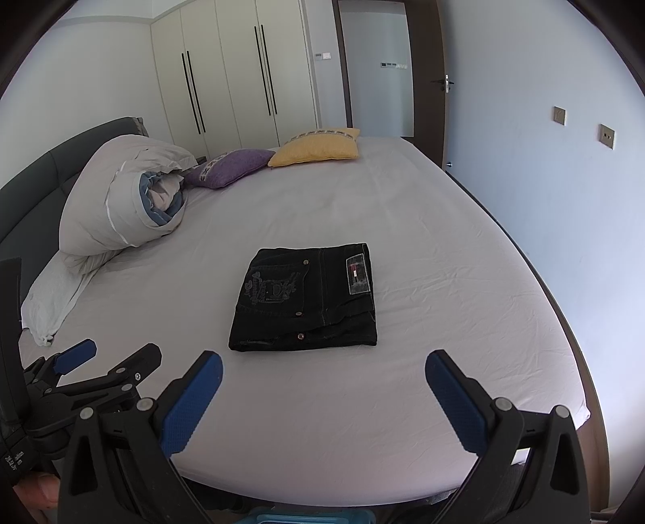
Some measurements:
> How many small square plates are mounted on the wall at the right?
There are two small square plates on the right wall.
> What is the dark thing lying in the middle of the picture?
Folded black denim clothing
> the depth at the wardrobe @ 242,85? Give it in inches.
About 71.2 inches from the camera.
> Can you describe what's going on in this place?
This is a bedroom with a large bed covered in a pale sheet, with a folded black garment laid out in the middle. A bundled duvet and two cushions sit toward the headboard and far side, with a pale wardrobe and an open dark door behind. Black gripper jaws with blue pads reach in from the bottom of the view.
